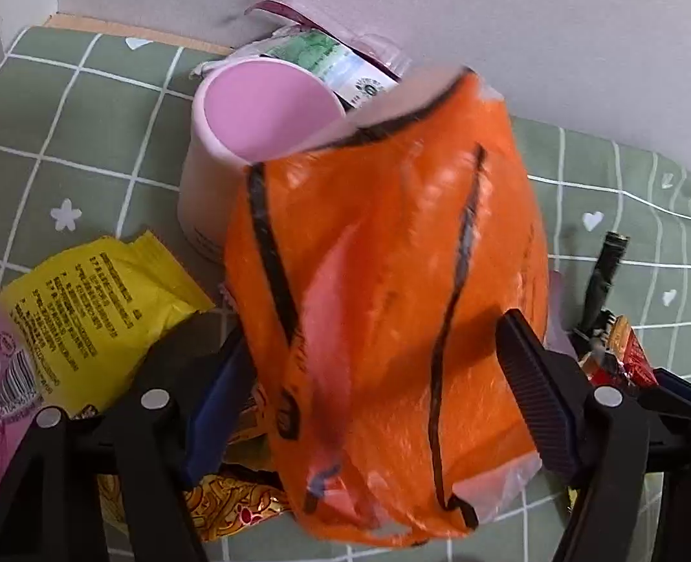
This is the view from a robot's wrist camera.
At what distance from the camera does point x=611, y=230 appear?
roughly 23.0 cm
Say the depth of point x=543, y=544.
roughly 17.1 cm
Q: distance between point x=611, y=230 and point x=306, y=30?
roughly 23.3 cm
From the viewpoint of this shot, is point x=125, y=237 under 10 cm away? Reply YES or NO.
NO
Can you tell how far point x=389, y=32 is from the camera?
roughly 18.4 cm
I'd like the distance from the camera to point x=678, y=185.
roughly 24.5 cm
